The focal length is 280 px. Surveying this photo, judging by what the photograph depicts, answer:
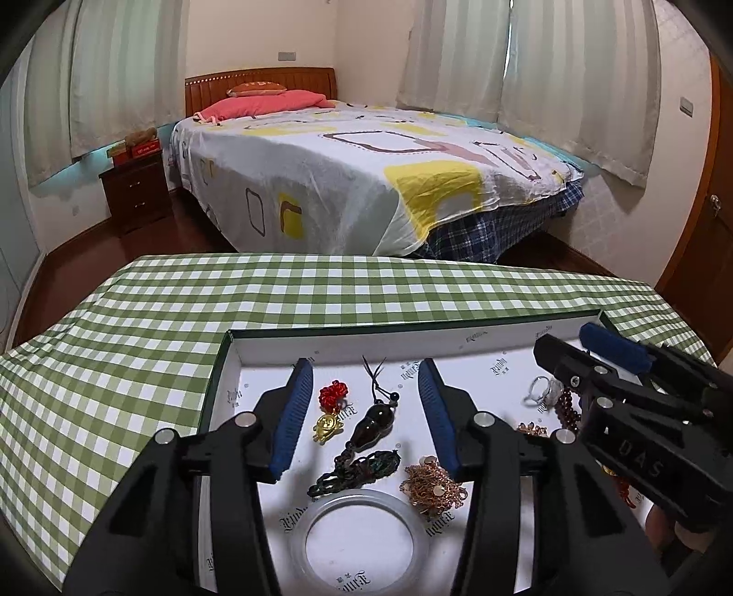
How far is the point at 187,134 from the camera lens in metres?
1.135

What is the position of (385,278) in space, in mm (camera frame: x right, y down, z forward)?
(20, -20, 313)

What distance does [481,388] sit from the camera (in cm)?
18.8

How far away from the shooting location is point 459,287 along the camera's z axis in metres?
0.306

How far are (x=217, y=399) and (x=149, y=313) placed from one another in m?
0.185

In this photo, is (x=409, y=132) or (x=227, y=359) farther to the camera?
(x=409, y=132)

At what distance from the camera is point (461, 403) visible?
0.087 m

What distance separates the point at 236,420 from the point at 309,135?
60.9cm

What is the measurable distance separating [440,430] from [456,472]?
0.071 ft

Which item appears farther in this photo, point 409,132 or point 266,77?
point 266,77

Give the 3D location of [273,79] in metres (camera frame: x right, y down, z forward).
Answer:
(-0.772, -1.800, 1.740)

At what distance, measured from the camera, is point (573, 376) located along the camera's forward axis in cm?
9.7

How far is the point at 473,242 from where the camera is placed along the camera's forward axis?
48.5 cm

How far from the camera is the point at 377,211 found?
345mm

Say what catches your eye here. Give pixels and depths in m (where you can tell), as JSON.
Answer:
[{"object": "red knot", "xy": [333, 394], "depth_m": 0.170}, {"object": "gold charm", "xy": [328, 429], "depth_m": 0.157}, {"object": "copper chain", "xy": [433, 486]}, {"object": "clear bangle", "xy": [362, 537]}, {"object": "dark gourd pendant", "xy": [374, 424], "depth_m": 0.153}, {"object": "white-lined tray", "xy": [367, 337], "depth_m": 0.189}]

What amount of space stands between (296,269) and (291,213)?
23.0 centimetres

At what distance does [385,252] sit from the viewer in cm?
35.6

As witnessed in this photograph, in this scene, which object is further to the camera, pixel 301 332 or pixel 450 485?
pixel 301 332
